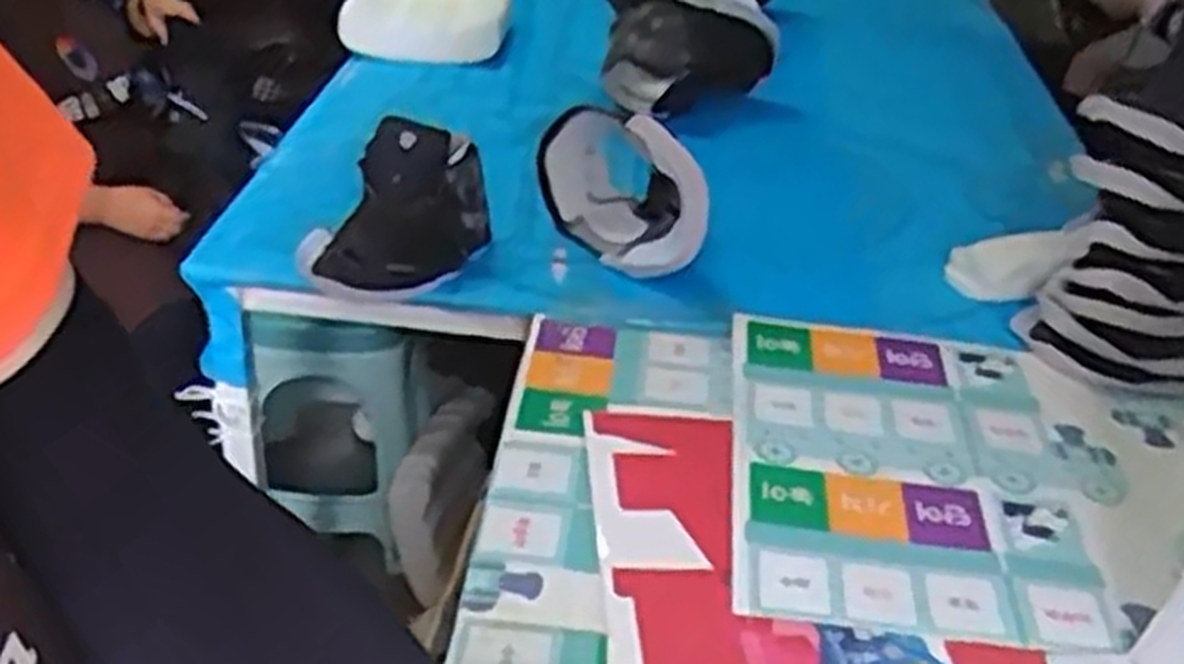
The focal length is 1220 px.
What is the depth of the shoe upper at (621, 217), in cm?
146.6
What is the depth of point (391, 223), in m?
1.329
